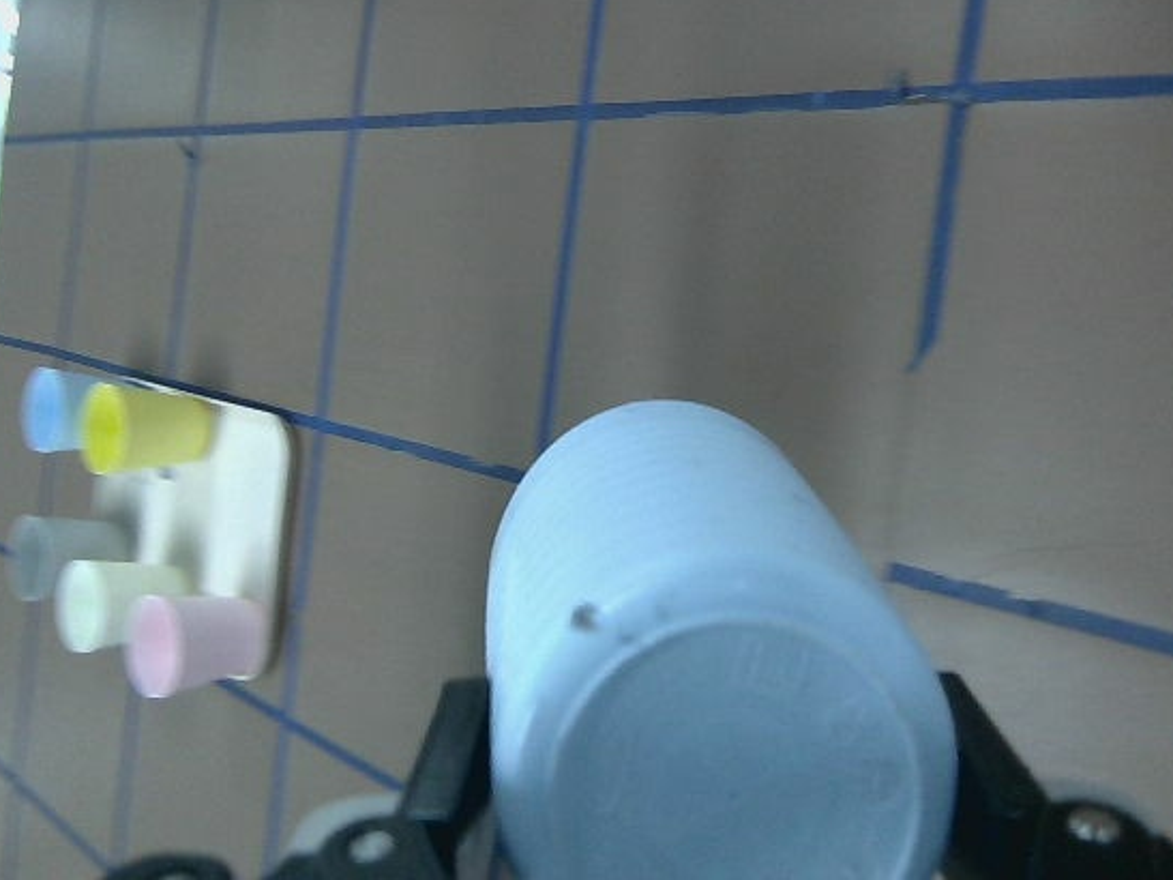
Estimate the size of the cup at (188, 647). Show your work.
Physical size ≈ 10.3 cm
Endpoints: (127, 647), (264, 647)
Size in pixels = 264 − 127 = 137 px
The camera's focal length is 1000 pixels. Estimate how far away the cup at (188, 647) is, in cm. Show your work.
Depth = focal length × physical size / size in pixels = 1000 × 10.3 / 137 = 75.2 cm
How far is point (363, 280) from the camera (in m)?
0.77
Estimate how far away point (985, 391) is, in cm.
47.0
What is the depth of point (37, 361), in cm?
111.4
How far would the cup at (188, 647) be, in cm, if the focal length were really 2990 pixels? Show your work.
Depth = focal length × physical size / size in pixels = 2990 × 10.3 / 137 = 224.8 cm
